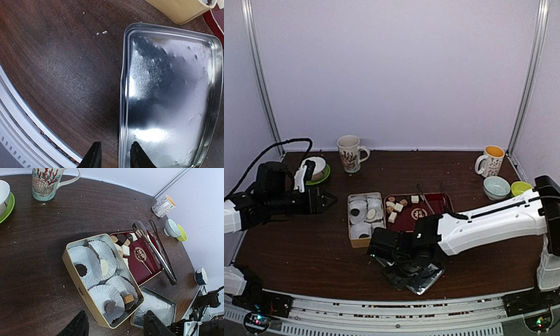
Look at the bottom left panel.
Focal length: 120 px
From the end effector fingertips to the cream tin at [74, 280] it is 6.3 inches.
